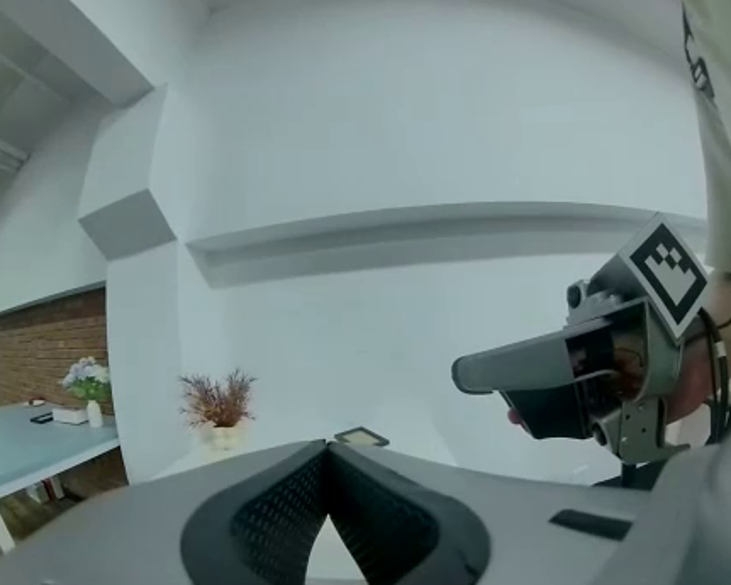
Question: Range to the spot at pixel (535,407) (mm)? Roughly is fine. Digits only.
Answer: 160

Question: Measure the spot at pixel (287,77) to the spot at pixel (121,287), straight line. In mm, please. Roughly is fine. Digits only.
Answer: 1048

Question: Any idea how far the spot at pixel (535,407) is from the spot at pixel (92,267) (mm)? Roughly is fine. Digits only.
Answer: 1532

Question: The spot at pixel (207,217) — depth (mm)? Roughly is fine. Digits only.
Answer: 767

